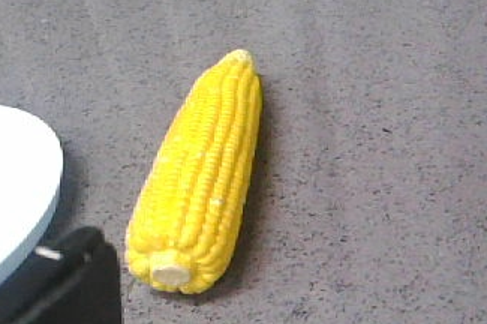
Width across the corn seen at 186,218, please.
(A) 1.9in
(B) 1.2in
A
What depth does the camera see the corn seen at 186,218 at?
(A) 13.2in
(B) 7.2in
A
